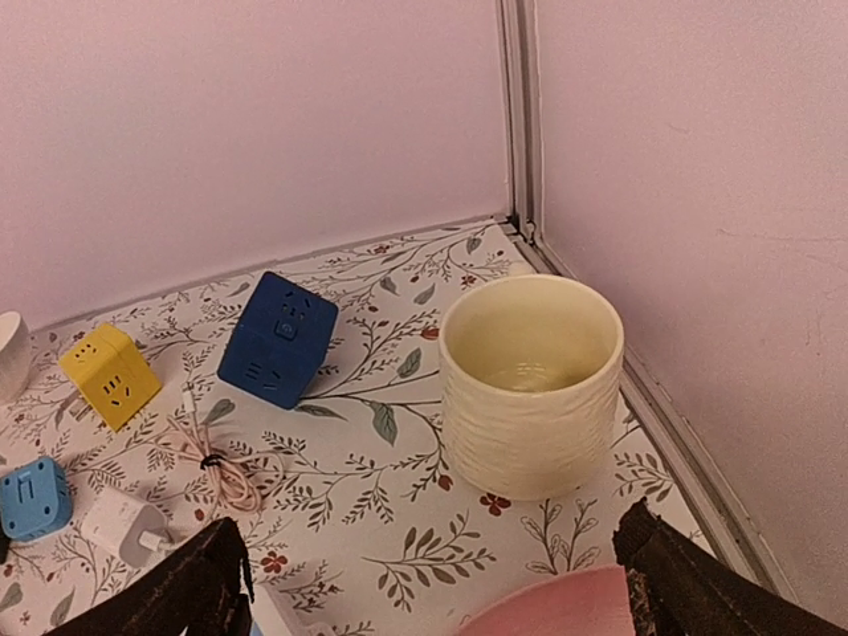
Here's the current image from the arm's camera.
Which way would a fan aimed from the yellow cube at (109, 375) at the blue cube at (278, 339) push the air, right or left as seen by the camera?
right
If a pointer landed on the yellow cube at (109, 375) when it was meant for the blue cube at (278, 339), which direction would correct it, left or right?
right
